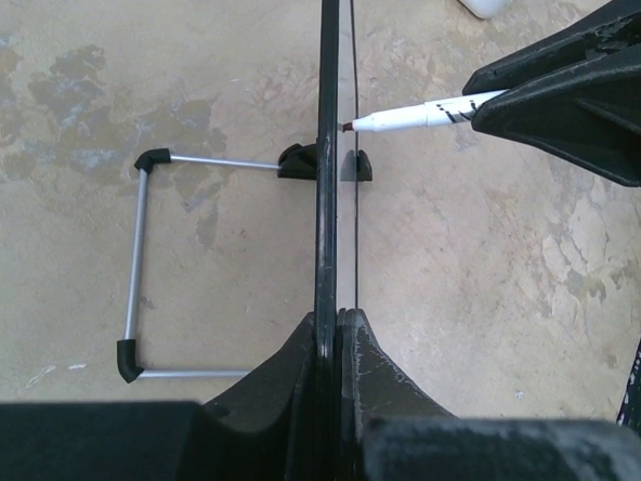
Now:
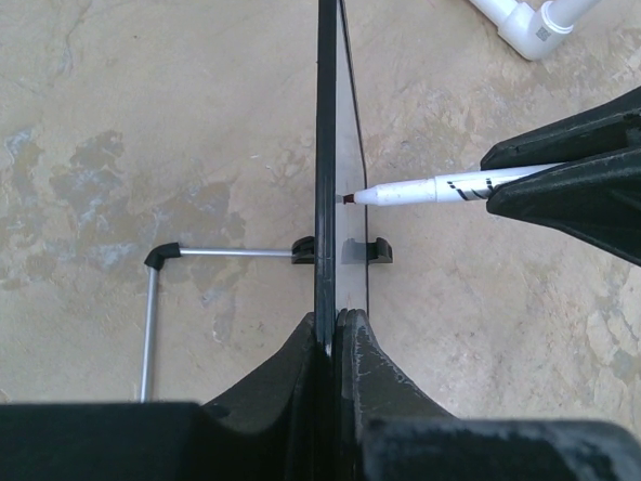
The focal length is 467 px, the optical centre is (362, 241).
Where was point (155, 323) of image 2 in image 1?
[138, 225]
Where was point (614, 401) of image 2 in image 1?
[569, 314]
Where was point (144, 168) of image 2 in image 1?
[126, 82]
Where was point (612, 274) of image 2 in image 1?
[561, 205]
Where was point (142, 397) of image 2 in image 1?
[125, 292]
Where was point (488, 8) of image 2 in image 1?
out of view
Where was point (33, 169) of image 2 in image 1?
[11, 74]
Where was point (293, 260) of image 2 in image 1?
[278, 173]
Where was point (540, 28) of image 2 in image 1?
out of view
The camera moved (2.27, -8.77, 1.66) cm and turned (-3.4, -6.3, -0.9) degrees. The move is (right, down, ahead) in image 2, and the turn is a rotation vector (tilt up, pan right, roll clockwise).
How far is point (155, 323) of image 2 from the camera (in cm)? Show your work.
Same point in image 1: (138, 225)
Lens distortion: small
Corrected for the turn = (138, 225) rotated by (3.4, 6.3, 0.9) degrees = (198, 195)
Disparity in y = 195 - 323 = -128 px
Pixels from centre = 195 - 241 = -46 px
Depth = (focal length * move down - pixels from centre * move ahead) / disparity = (467 * (-8.77) - (-46) * 1.66) / (-128) = (-4095.59 - (-76.36)) / (-128) = -4019.23 / (-128) = 31.4 cm
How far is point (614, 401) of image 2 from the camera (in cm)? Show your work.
Same point in image 1: (569, 314)
Lens distortion: small
Corrected for the turn = (569, 314) rotated by (3.4, 6.3, 0.9) degrees = (631, 293)
Disparity in y = 293 - 401 = -108 px
Pixels from centre = 293 - 241 = 52 px
Depth = (focal length * move down - pixels from centre * move ahead) / disparity = (467 * (-8.77) - 52 * 1.66) / (-108) = (-4095.59 - 86.32) / (-108) = -4181.91 / (-108) = 38.7 cm
